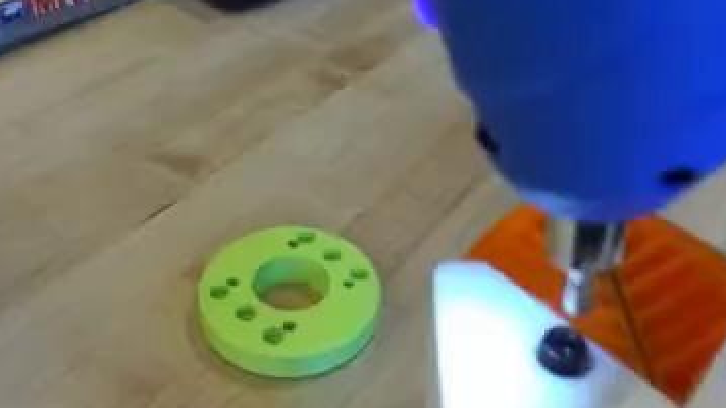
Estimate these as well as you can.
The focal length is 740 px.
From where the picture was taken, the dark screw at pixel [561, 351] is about 4.5 inches away.
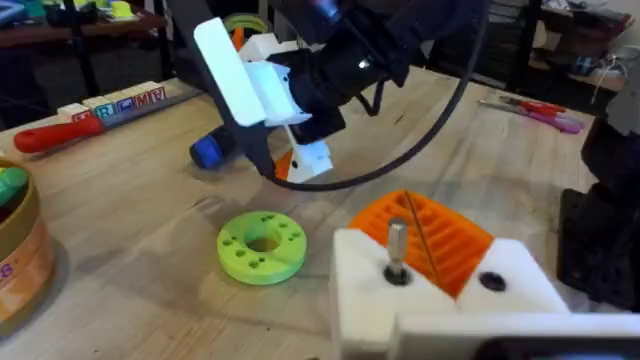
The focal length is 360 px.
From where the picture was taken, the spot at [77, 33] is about 27.2 inches away.
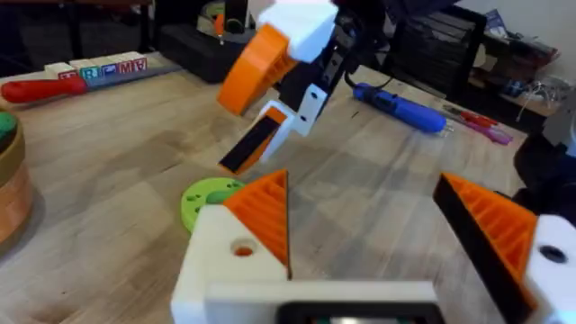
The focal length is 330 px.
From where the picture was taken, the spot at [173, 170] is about 16.3 inches away.
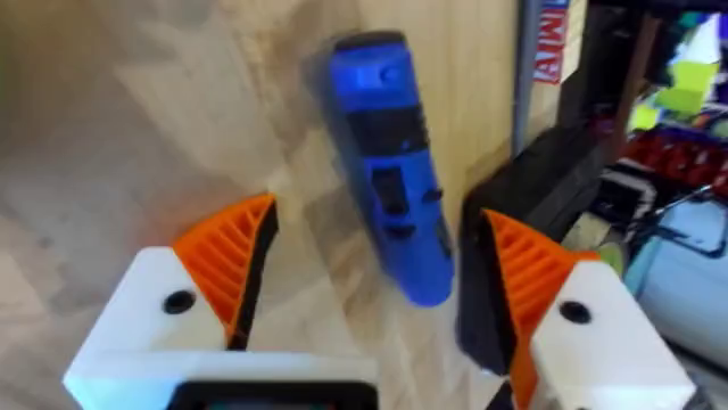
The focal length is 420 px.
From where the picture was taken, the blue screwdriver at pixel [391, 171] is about 8.0 inches away.
